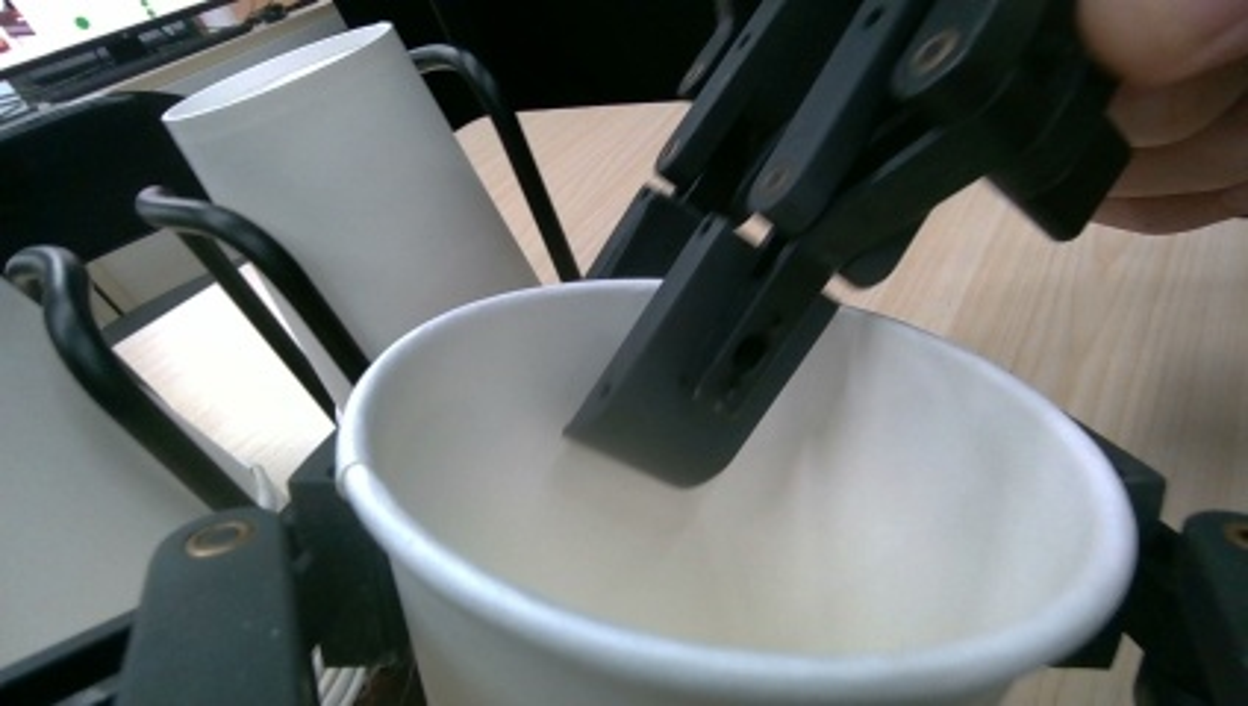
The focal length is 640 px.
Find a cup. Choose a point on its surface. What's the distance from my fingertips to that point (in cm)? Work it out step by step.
Where the fingertips would meet: at (679, 395), depth ~ 11.4 cm
Cup: at (825, 498), depth ~ 9.8 cm
Forward = object depth - fingertip depth = 9.8 - 11.4 = -1.6 cm
Right of the fingertips ~ 2.1 cm
Down from the fingertips ~ 1.5 cm
Total distance = sqrt(forward**2 + right**2 + down**2) = sqrt((-1.6)**2 + 2.1**2 + 1.5**2) = 3.0 cm
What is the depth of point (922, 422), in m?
0.088
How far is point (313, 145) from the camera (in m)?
0.132
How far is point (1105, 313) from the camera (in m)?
0.215
